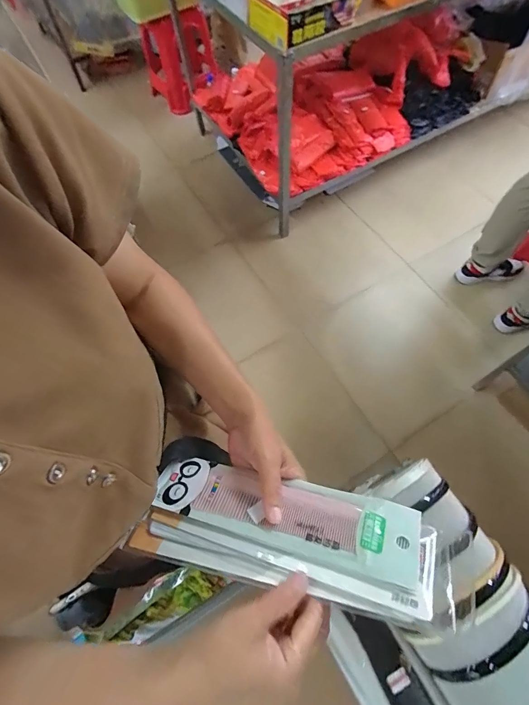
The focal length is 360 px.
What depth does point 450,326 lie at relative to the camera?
1464mm

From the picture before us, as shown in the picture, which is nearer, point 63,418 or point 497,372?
point 63,418

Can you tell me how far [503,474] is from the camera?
126.3cm

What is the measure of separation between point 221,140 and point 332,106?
646mm

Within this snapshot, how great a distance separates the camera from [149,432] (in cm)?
32.0

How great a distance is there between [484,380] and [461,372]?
0.081m

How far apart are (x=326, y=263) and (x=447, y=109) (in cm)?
92.7

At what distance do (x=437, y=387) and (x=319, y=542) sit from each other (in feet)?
4.086

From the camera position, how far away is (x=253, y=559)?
0.304 m

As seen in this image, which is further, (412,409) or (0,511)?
(412,409)

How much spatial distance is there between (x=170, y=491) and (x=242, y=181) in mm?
1894

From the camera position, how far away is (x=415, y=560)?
0.277 m

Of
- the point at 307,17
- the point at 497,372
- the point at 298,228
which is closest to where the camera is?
the point at 307,17

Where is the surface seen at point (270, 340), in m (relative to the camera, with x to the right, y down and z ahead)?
(0.025, -0.050, 1.469)

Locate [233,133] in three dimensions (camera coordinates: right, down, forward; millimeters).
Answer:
(-147, -1040, 1690)

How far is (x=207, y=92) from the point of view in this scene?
1.863m

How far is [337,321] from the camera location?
147.8 cm

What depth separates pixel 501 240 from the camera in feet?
4.388

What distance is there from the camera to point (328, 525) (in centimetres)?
30.3

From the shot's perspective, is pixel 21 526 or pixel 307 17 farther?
pixel 307 17

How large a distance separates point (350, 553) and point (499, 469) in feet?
4.185

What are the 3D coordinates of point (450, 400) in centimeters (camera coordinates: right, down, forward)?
(70.8, 18.2, 135.3)

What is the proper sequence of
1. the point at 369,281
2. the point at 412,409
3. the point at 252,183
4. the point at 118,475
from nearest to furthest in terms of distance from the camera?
the point at 118,475, the point at 412,409, the point at 369,281, the point at 252,183
